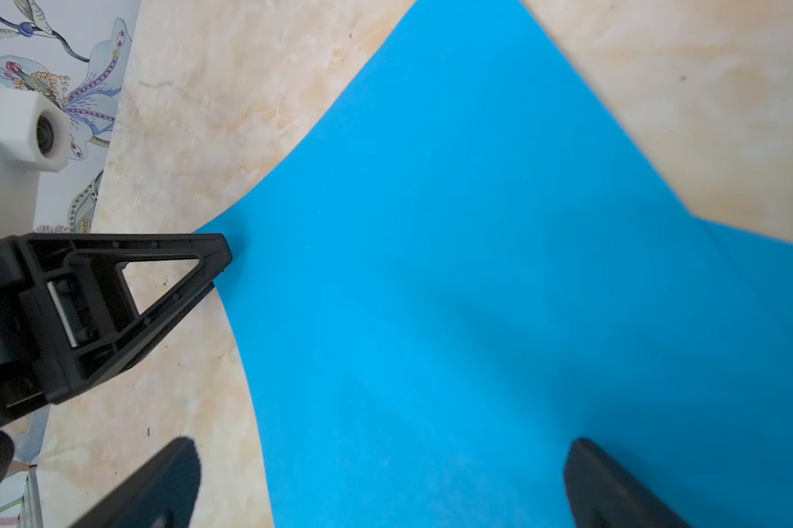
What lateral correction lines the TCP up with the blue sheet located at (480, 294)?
Close to 2.9 cm to the right.
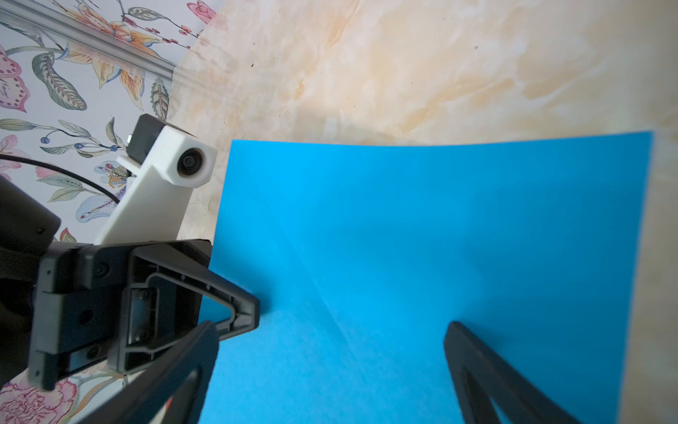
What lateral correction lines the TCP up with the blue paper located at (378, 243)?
Close to 2.1 cm to the right.
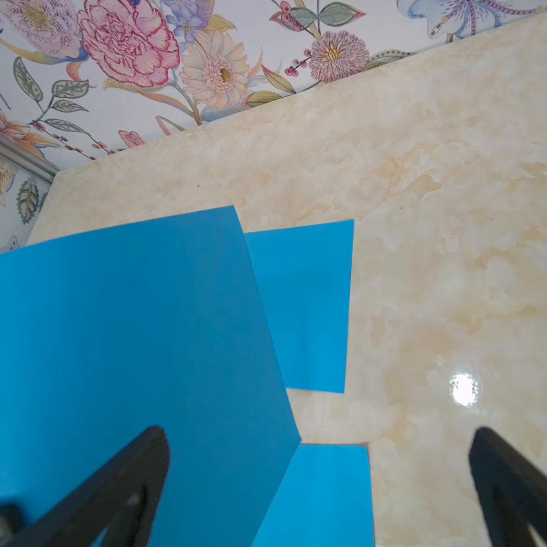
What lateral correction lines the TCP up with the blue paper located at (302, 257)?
Close to 2.6 cm to the left.
